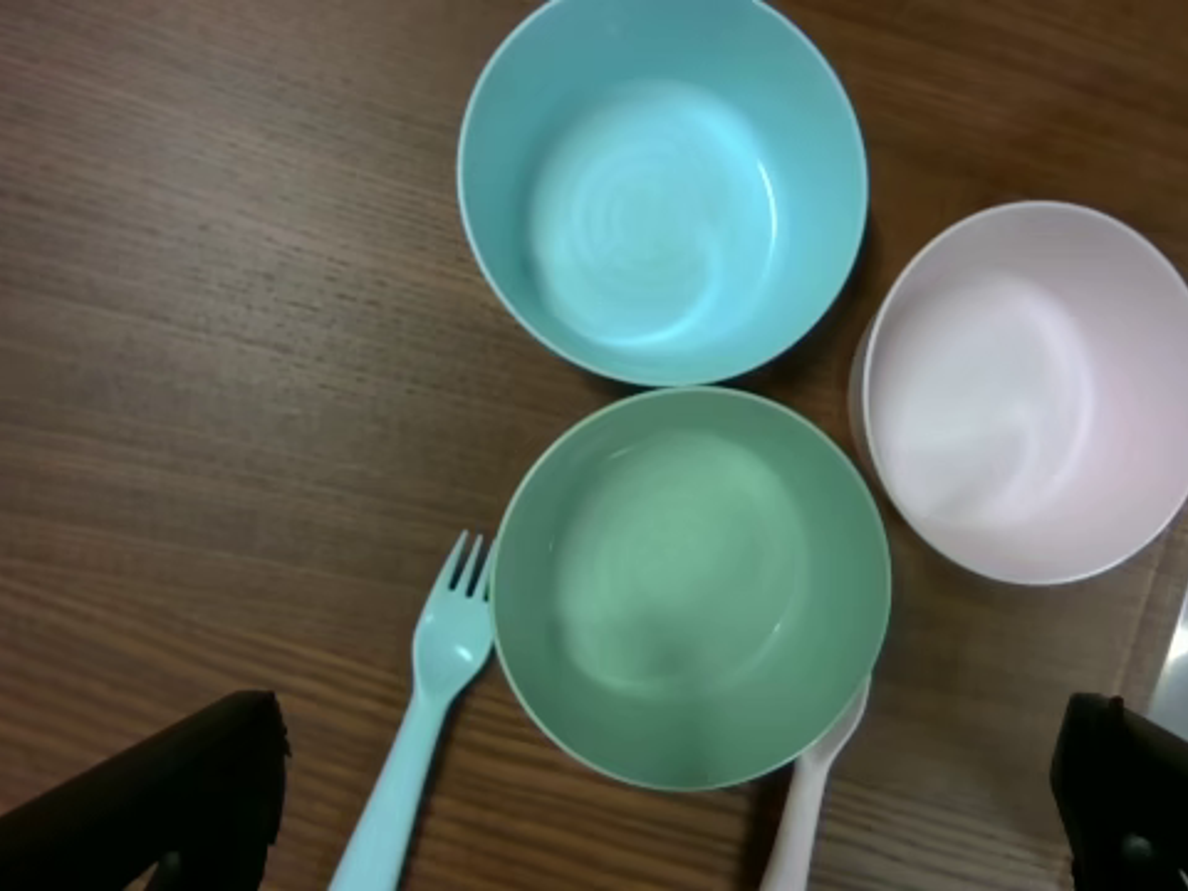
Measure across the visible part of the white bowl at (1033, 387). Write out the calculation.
True span ≈ 11.8 cm
Opposite edges: (908, 522), (1167, 263)
Span in pixels = √((1167 − 908)² + (522 − 263)²) = 366 px
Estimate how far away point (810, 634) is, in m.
0.270
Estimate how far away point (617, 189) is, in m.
0.274
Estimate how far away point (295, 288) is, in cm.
26.2
